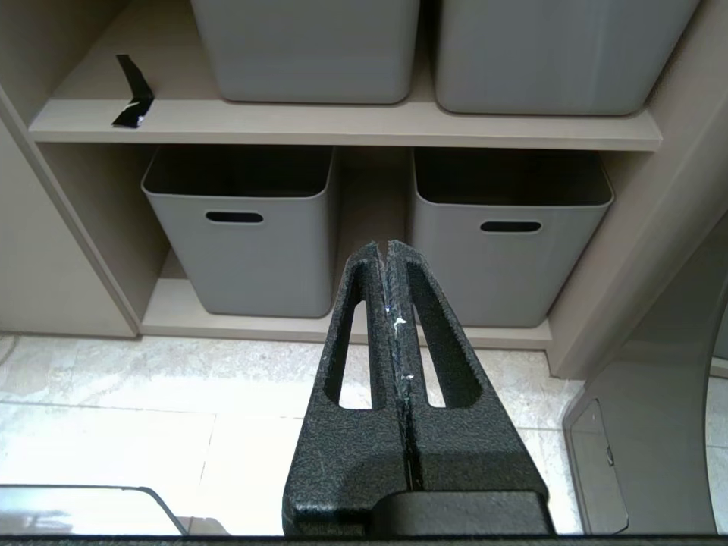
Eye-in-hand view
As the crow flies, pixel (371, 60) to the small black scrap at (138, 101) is 30cm.
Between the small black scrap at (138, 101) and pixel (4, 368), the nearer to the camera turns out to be the small black scrap at (138, 101).
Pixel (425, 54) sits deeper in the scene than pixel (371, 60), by 11cm.
